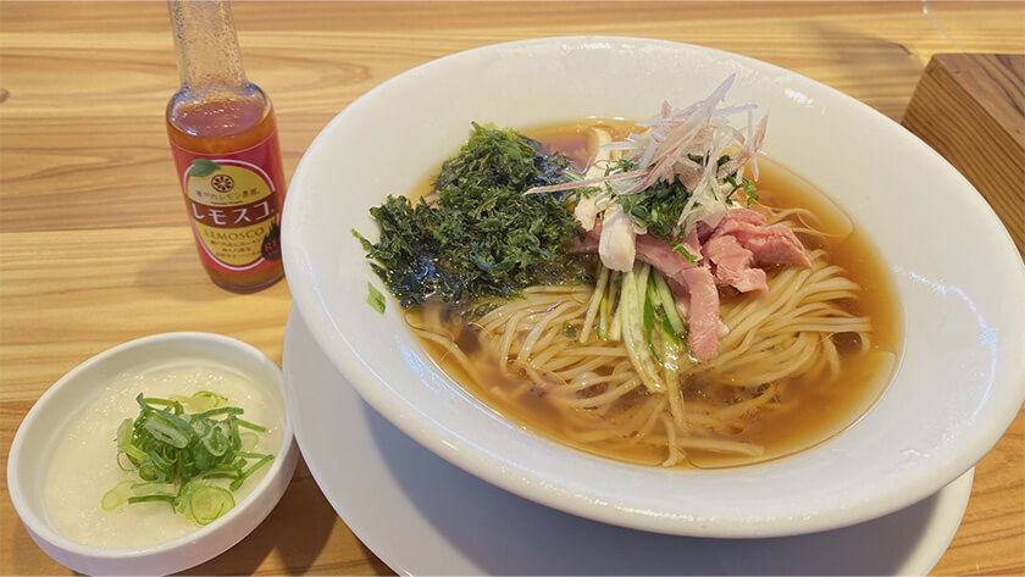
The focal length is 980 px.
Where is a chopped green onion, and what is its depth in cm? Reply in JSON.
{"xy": [186, 454], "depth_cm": 30.5}
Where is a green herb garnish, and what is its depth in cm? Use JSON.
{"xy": [480, 226], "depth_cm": 35.5}
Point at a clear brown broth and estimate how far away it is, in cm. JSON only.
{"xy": [798, 397], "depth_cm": 33.4}
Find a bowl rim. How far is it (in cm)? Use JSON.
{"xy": [166, 545], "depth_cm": 27.9}
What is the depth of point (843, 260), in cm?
37.8
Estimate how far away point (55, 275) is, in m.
0.40
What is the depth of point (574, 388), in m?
0.33
